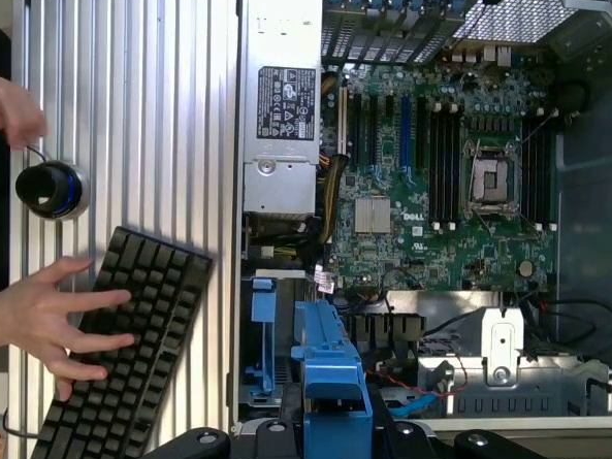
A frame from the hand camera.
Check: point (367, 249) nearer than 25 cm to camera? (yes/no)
No.
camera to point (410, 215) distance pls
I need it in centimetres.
51.5 cm.
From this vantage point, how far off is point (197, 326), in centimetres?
50.1 cm.
